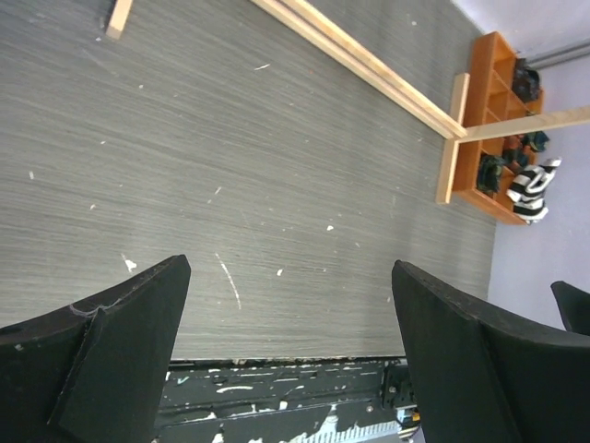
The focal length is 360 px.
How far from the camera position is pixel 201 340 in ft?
1.40

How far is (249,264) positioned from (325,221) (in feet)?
0.46

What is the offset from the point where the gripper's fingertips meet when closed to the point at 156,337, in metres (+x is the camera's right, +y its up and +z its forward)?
(-0.042, -0.019, -0.036)

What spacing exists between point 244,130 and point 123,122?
0.14m

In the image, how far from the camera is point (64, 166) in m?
0.34

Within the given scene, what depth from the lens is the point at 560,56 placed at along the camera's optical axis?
0.86m

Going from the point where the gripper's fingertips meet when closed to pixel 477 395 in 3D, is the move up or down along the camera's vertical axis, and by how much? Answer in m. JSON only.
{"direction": "down", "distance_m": 0.022}

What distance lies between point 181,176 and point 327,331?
1.014ft

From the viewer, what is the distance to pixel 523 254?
0.85 metres

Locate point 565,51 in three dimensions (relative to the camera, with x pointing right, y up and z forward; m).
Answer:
(0.642, 0.407, 0.847)

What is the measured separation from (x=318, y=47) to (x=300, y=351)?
17.17 inches

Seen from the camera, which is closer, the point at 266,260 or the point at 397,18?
the point at 266,260

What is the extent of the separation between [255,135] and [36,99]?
23.2 centimetres

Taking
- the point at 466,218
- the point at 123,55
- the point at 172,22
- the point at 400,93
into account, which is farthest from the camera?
the point at 466,218

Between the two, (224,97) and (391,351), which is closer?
(224,97)

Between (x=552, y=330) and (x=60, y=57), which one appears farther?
(x=60, y=57)

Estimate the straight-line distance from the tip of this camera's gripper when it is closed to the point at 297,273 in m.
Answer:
0.36

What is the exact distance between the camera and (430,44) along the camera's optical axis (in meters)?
0.69

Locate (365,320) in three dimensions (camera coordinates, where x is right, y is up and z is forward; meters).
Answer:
(0.115, -0.159, 0.590)

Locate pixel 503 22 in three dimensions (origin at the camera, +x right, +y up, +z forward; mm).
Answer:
(464, 445, 793)

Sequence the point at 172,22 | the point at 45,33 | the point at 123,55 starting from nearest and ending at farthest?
the point at 45,33, the point at 123,55, the point at 172,22

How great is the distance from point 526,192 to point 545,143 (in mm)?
189

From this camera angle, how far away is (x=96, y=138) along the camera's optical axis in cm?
35.8

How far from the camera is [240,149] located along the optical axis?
0.45 metres

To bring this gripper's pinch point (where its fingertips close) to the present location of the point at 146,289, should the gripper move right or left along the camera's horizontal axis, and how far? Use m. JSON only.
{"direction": "left", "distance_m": 0.041}

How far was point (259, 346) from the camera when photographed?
0.47m

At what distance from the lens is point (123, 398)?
92 mm
